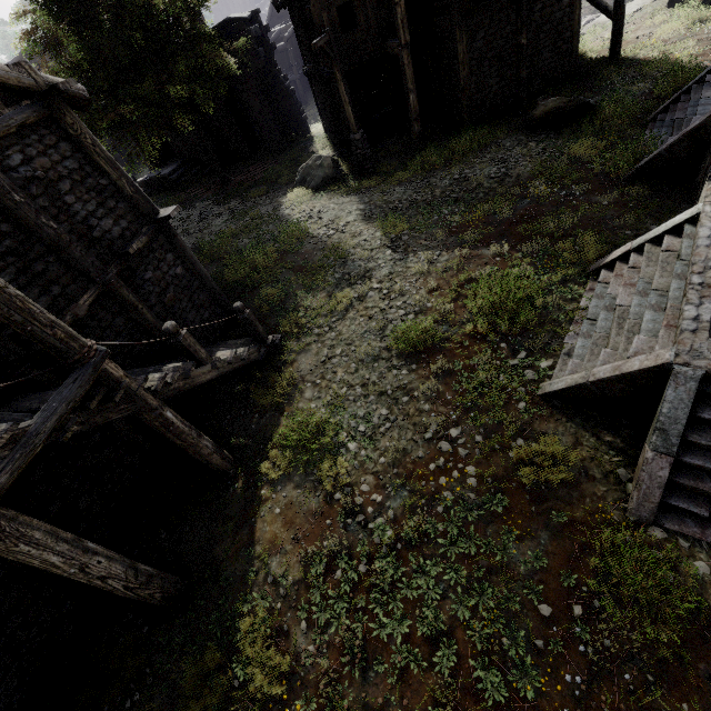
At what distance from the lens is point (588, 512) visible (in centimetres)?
534

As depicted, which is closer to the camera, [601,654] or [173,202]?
[601,654]

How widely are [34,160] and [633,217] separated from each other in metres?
13.6

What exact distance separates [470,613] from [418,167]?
14786mm

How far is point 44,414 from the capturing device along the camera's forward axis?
4766 mm

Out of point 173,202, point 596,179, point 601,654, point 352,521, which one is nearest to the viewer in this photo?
point 601,654

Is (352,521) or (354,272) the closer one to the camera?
(352,521)

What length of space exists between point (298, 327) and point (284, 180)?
11428 mm

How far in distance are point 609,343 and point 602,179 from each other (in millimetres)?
7229

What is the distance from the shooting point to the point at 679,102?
10.7 meters

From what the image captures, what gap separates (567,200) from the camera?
414 inches

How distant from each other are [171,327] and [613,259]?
940cm

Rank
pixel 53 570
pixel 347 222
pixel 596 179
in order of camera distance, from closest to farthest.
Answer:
pixel 53 570 → pixel 596 179 → pixel 347 222

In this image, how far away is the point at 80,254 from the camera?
738 centimetres

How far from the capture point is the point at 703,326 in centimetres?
495

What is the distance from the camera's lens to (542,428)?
20.9 ft

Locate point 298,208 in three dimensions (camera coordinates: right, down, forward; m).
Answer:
(-2.44, -6.27, 15.13)

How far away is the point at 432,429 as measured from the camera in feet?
23.0

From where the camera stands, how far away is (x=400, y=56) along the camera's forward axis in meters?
14.1

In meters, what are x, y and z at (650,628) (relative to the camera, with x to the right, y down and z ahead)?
(3.62, 3.35, 4.37)

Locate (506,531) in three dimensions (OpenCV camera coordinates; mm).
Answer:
(2321, 2715, 5480)

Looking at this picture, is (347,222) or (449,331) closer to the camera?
(449,331)

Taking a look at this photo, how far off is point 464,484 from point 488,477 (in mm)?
419
